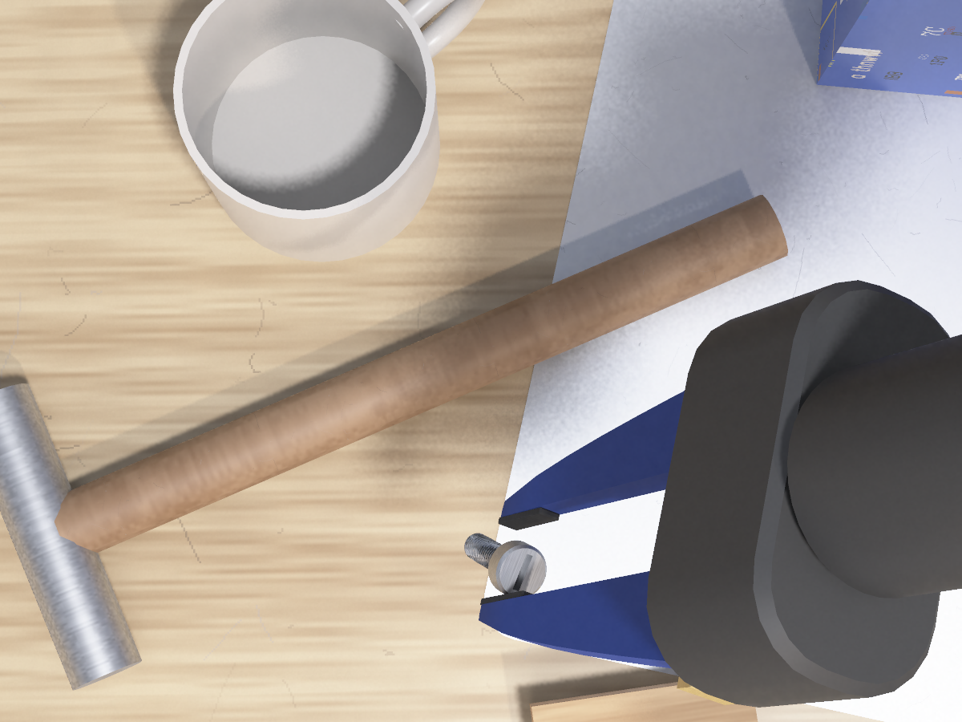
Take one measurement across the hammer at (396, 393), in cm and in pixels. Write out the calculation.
Actual span ~ 30.1 cm
Endpoints: (15, 549), (784, 236)
Span in the image = sqrt((784 - 15)**2 + (549 - 236)**2) = 830 px
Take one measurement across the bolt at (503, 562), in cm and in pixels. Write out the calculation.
Actual span ~ 1.3 cm
Endpoints: (499, 590), (508, 541)
Span in the image = sqrt((508 - 499)**2 + (590 - 541)**2) = 50 px
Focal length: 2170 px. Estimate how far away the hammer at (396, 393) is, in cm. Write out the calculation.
Distance = focal length * actual span / span in the image = 2170 * 30.1 / 830 = 78.7 cm
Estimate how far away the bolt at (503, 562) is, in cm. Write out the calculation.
Distance = focal length * actual span / span in the image = 2170 * 1.3 / 50 = 56.4 cm
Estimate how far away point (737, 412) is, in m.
0.478
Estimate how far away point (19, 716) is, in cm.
79.8
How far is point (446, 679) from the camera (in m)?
0.800
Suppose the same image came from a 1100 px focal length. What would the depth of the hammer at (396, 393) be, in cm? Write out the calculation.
Distance = focal length * actual span / span in the image = 1100 * 30.1 / 830 = 39.9 cm
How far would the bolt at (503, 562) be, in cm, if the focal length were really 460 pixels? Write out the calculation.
Distance = focal length * actual span / span in the image = 460 * 1.3 / 50 = 12.0 cm
